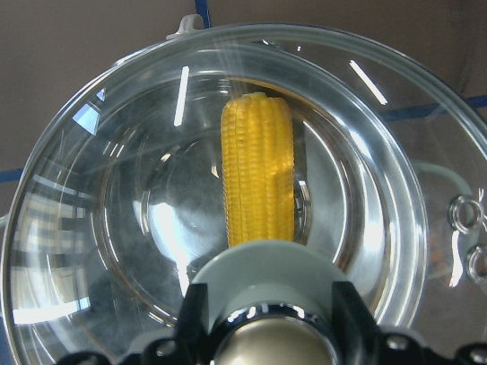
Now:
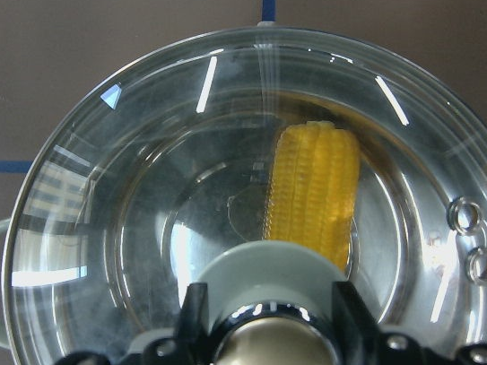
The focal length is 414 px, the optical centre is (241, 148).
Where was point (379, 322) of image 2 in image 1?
[332, 252]
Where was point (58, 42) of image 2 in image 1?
[19, 59]
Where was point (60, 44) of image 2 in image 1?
[21, 61]
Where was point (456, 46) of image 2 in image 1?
[373, 2]
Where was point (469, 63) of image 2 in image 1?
[386, 15]
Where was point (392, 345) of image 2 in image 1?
on the gripper
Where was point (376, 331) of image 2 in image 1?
on the gripper
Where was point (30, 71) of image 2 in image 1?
out of view
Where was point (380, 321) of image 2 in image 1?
[332, 251]
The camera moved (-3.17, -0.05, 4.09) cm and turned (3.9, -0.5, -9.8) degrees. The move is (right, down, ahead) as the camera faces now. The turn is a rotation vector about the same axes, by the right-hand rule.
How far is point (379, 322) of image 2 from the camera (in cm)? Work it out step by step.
Match in image 1: (332, 252)
Lens distortion: small
With the camera's turn undone = (332, 252) rotated by (-3.9, 0.5, 9.8) degrees = (316, 297)
Shift in x = 316 - 379 = -63 px
Pixels from centre = 316 - 241 = 75 px
Depth = (focal length · move right - pixels from centre · move ahead) / shift = (414 · (-3.17) - 75 · 4.09) / (-63) = (-1312.38 - 306.75) / (-63) = -1619.13 / (-63) = 25.7 cm
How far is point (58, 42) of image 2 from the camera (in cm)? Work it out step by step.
Match in image 1: (19, 59)
Lens distortion: small
With the camera's turn undone = (19, 59) rotated by (-3.9, 0.5, 9.8) degrees = (43, 53)
Shift in x = 43 - 58 = -15 px
Pixels from centre = 43 - 241 = -198 px
Depth = (focal length · move right - pixels from centre · move ahead) / shift = (414 · (-3.17) - (-198) · 4.09) / (-15) = (-1312.38 - (-809.82)) / (-15) = -502.56 / (-15) = 33.5 cm
